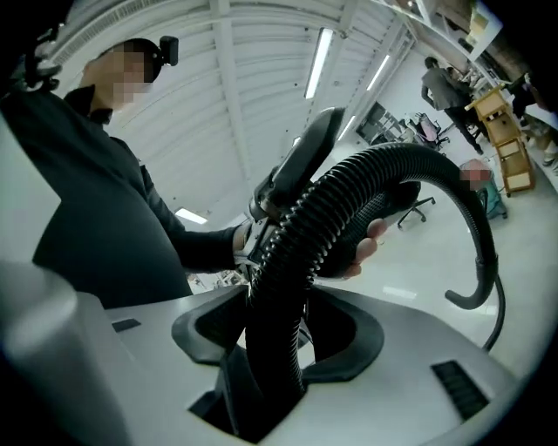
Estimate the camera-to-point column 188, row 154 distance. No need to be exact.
180 centimetres.

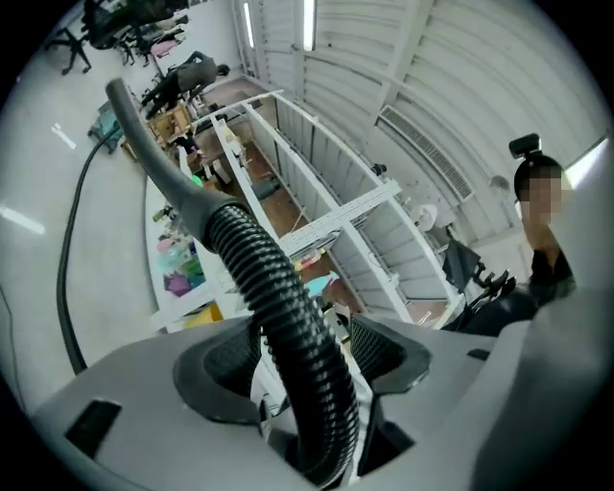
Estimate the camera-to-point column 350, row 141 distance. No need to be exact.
202 centimetres.

